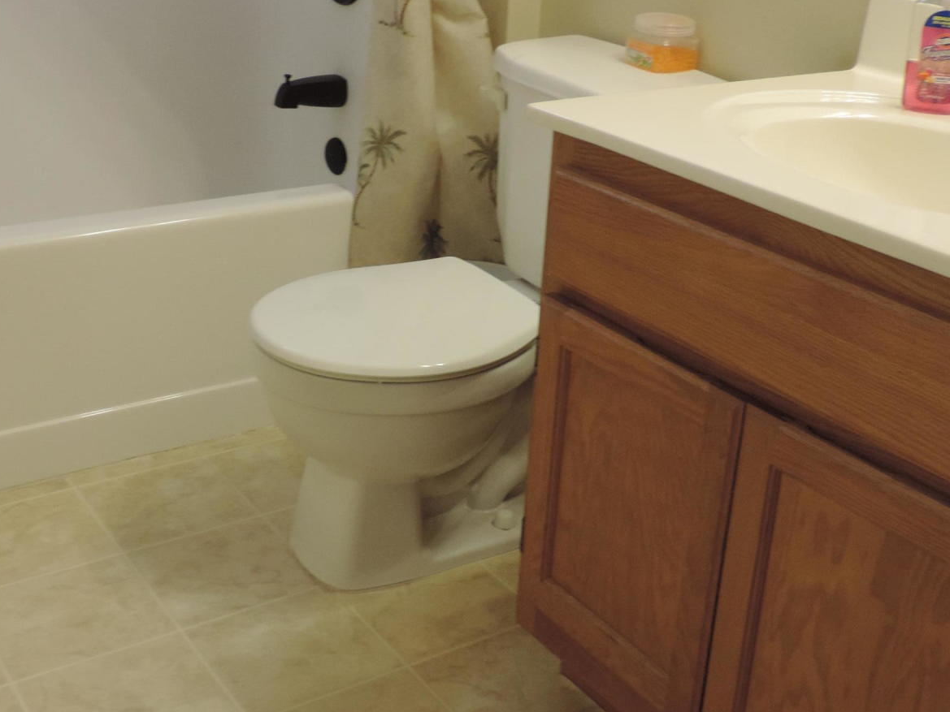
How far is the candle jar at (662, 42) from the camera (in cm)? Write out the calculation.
Edge pixels: (625, 47), (700, 47)
Actual size ≈ 11.3 cm
Size in the image = 700 − 625 = 75 px
Focal length ≈ 1320 px
Distance from the camera = focal length × actual size / size in the image = 1320 × 11.3 / 75 = 198.9 cm
